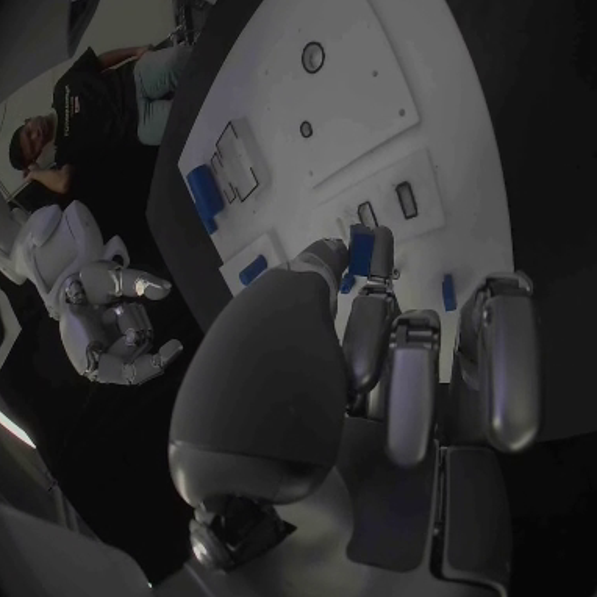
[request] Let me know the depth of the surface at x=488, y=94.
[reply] 7.8 cm
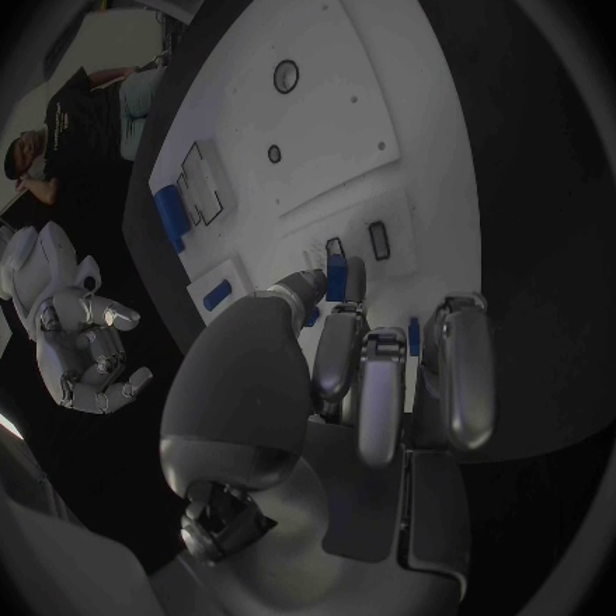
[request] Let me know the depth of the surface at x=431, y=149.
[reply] 9.4 cm
